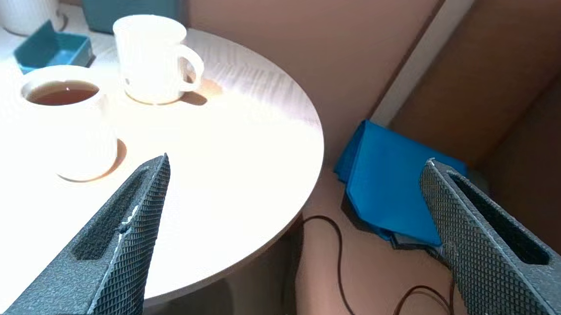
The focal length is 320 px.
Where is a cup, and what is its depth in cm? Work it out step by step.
Pixel: (162, 86)
Edge pixels: (119, 64), (193, 51)
Size in pixels = √((193 - 119)² + (64 - 51)²) = 75 px
Actual size ≈ 10.1 cm
Distance from the camera = focal length · actual size / size in pixels = 320 · 10.1 / 75 = 43.1 cm
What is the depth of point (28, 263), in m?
0.27
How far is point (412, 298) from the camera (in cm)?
62.0
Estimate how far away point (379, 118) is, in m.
0.81
